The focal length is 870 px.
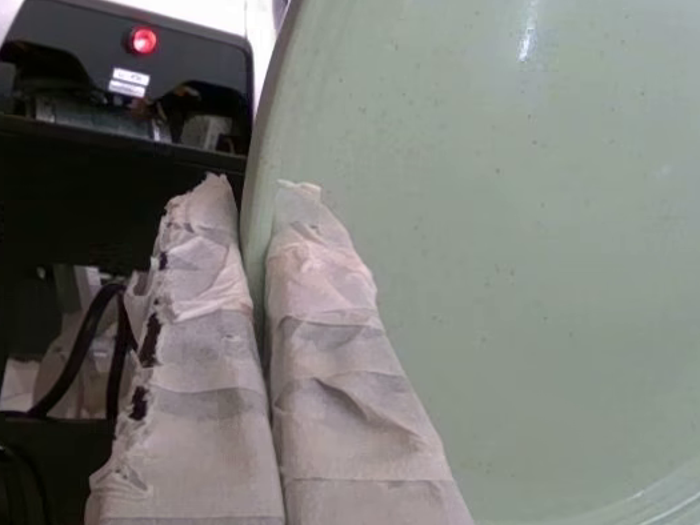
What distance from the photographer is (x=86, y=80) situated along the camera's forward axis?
88.8 centimetres

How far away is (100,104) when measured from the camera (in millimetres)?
914

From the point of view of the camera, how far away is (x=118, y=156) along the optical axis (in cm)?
29.0

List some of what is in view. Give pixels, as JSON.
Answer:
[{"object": "pale mint-green plate", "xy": [655, 228]}]

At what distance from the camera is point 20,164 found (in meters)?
0.271

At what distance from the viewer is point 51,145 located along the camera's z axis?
0.902ft

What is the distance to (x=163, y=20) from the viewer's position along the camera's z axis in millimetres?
884

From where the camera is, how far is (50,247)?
28.6cm
